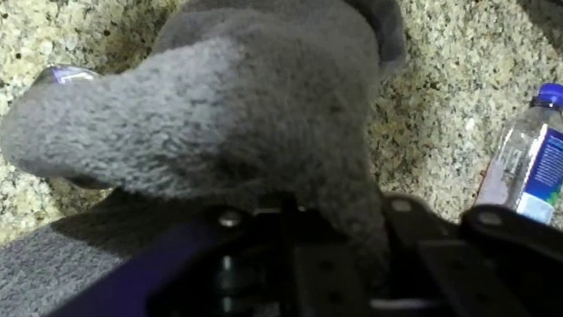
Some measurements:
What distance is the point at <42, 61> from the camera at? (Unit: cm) Looks like 43.0 centimeters.
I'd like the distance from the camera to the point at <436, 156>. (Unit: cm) Approximately 61.1 centimeters.
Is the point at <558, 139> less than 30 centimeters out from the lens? no
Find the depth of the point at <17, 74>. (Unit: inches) Looks like 16.6 inches.
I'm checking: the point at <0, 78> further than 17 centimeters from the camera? yes
